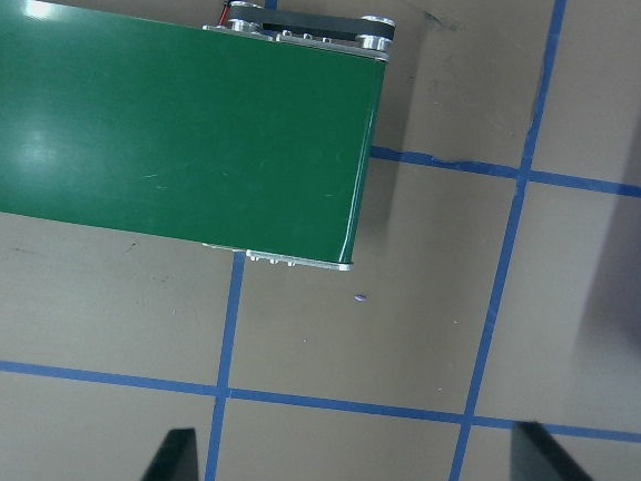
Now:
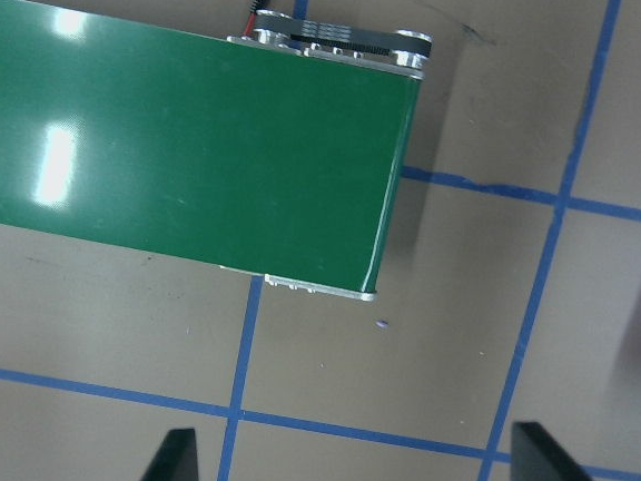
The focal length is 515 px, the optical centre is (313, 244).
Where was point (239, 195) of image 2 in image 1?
[220, 174]
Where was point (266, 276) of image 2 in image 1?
[247, 252]
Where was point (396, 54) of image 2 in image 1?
[362, 37]
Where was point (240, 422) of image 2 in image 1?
[228, 400]
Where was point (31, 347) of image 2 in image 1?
[21, 336]
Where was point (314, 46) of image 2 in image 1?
[285, 32]
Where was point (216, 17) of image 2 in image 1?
[191, 10]
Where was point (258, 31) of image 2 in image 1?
[232, 21]
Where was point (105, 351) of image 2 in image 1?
[94, 336]
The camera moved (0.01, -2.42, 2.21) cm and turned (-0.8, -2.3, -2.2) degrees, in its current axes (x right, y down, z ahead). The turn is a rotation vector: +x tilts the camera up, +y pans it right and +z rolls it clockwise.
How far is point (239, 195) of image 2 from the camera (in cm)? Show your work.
In image 1: (220, 174)
Lens distortion: small
Without the rotation = (220, 174) rotated by (0.8, 2.3, 2.2) degrees = (244, 164)
Parallax in y = 164 - 195 = -31 px
Pixels from centre = 164 - 244 = -80 px
Depth = (focal length × move down - pixels from centre × move ahead) / parallax = (515 × (-2.42) - (-80) × 2.21) / (-31) = (-1246.3 - (-176.8)) / (-31) = -1069.5 / (-31) = 34.5 cm
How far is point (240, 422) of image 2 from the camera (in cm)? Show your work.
In image 1: (228, 400)
Lens distortion: small
Without the rotation = (228, 400) rotated by (0.8, 2.3, 2.2) degrees = (244, 388)
Parallax in y = 388 - 422 = -34 px
Pixels from centre = 388 - 244 = 144 px
Depth = (focal length × move down - pixels from centre × move ahead) / parallax = (515 × (-2.42) - 144 × 2.21) / (-34) = (-1246.3 - 318.24) / (-34) = -1564.54 / (-34) = 46.0 cm
